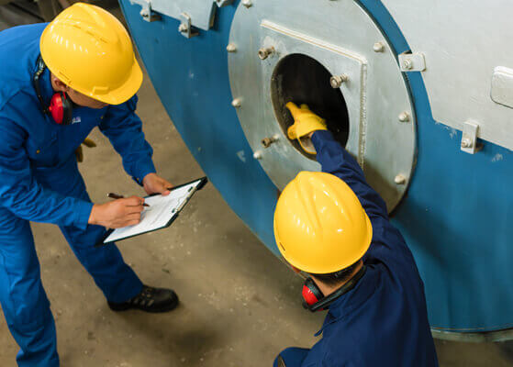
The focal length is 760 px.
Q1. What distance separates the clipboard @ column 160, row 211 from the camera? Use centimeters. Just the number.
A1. 221.8

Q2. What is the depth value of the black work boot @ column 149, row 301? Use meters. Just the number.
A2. 2.674

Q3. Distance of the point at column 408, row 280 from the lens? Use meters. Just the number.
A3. 1.741

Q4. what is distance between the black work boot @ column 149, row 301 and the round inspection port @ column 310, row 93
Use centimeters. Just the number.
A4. 98.2

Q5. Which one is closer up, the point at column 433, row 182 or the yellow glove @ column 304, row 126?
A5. point at column 433, row 182

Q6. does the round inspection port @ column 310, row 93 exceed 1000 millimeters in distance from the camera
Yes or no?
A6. yes

